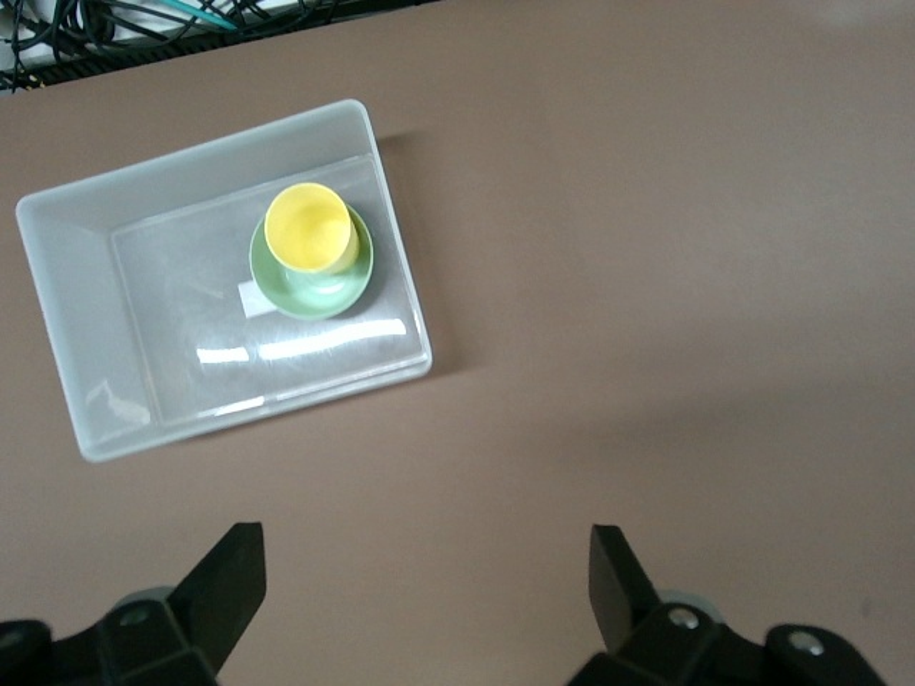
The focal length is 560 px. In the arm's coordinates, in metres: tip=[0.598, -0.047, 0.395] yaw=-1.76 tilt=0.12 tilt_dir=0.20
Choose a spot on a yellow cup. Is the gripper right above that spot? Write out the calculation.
Yellow cup: pixel (309, 232)
Where the gripper would land: (472, 420)
Error right in the image ≈ -0.145 m
Error up in the image ≈ 0.184 m
Image right, in the arm's axes = (cos(yaw), sin(yaw)) = (cos(-1.76), sin(-1.76)) = (-0.188, -0.982)
Image up, in the arm's axes = (-sin(yaw), cos(yaw)) = (0.982, -0.188)
Move = error right * image right + error up * image up = -0.145 * (-0.188, -0.982) + 0.184 * (0.982, -0.188) = (0.208, 0.108) m
Goal = tip + move = (0.598, -0.047) + (0.208, 0.108) = (0.806, 0.061) m
Distance to move = sqrt(0.208^2 + 0.108^2) = 0.234 m
Lined up (within 0.02 m)? 0.234 >= 0.02, so no
